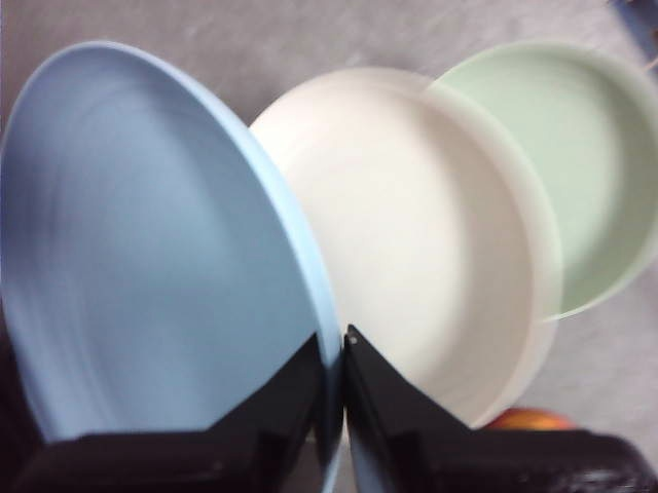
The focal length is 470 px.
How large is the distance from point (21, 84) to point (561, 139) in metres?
0.38

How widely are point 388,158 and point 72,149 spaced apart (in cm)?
14.7

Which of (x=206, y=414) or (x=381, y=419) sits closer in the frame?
(x=381, y=419)

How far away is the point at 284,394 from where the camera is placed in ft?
0.30

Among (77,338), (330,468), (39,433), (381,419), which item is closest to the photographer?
(381,419)

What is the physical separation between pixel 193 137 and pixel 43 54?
0.848ft

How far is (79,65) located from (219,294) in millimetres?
92

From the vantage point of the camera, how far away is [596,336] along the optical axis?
48.4cm

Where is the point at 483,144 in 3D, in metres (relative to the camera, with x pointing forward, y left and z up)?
(0.204, -0.064, 0.045)

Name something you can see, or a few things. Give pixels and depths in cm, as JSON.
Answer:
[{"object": "blue plate", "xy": [154, 257], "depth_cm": 17.6}]

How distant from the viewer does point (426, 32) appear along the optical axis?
1.715ft

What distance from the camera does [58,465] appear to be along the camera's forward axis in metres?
0.05

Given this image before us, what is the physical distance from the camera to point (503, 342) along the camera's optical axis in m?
0.22

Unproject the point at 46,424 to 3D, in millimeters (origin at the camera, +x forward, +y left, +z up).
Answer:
(216, 133, -82)

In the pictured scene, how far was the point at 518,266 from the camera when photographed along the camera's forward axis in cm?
21.1

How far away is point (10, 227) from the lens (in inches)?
8.37

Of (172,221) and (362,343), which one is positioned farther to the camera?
(172,221)

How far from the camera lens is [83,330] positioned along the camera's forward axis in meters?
0.21
